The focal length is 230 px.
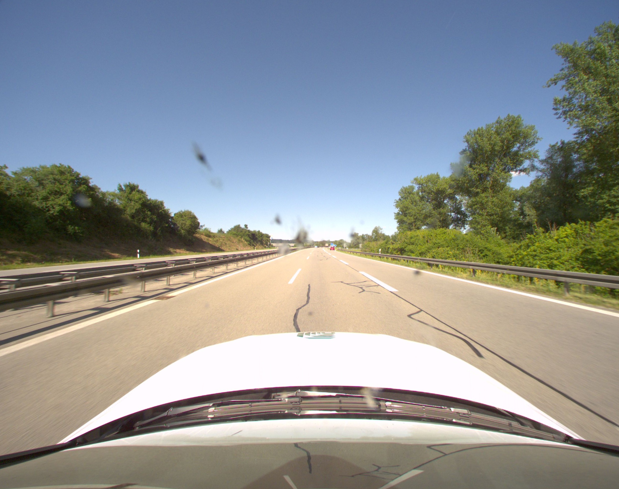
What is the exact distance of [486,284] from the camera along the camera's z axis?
8.83 meters

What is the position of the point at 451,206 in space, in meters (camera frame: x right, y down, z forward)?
(47.57, -12.38, 77.38)

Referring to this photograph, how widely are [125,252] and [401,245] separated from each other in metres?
43.0

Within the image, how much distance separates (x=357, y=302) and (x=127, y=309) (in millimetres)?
5833

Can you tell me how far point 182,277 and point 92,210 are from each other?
1044 inches

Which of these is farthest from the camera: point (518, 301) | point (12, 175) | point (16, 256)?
point (12, 175)

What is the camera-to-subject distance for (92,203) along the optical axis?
1104 inches

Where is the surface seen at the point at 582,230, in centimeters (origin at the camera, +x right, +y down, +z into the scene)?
(2050, -103, 1725)

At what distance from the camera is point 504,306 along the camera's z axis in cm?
561

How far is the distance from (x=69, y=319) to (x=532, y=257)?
23977mm

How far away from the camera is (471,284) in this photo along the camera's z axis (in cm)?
896

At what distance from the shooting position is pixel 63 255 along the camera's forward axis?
22.9 metres

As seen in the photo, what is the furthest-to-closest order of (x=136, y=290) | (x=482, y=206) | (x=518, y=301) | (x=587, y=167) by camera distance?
(x=482, y=206)
(x=587, y=167)
(x=136, y=290)
(x=518, y=301)

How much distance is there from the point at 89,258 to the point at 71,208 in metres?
5.48

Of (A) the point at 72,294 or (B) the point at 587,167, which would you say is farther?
(B) the point at 587,167

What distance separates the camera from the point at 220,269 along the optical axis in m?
15.2

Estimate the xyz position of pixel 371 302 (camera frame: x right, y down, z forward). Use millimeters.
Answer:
(1657, 1523, 6200)

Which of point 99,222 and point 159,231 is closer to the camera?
point 99,222

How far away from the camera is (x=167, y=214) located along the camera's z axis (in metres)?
46.2

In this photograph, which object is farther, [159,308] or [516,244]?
[516,244]

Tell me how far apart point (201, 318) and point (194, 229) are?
160 feet

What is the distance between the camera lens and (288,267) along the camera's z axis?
16887 mm

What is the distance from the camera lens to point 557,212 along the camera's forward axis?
140 ft
